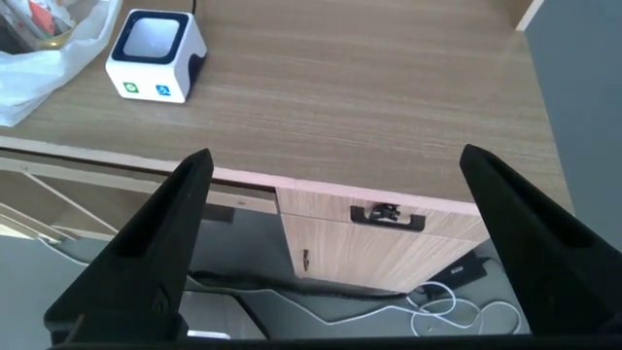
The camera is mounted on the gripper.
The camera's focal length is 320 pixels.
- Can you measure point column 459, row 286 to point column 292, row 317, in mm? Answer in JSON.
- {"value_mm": 548}
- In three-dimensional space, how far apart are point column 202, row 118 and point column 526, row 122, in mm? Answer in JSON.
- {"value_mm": 435}
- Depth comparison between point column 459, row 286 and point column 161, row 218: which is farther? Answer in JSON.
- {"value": "point column 459, row 286"}
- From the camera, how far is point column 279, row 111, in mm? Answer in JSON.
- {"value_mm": 429}
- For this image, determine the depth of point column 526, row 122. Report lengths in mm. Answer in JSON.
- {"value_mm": 430}
